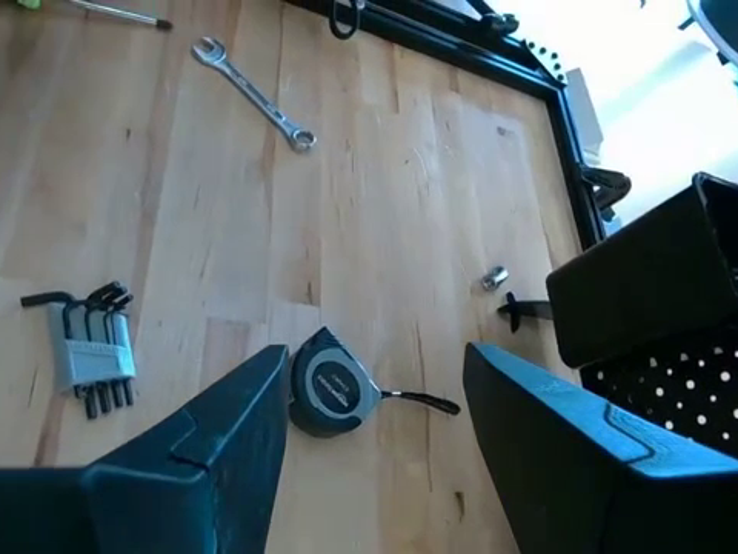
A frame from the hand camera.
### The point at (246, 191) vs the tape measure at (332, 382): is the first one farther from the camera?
yes

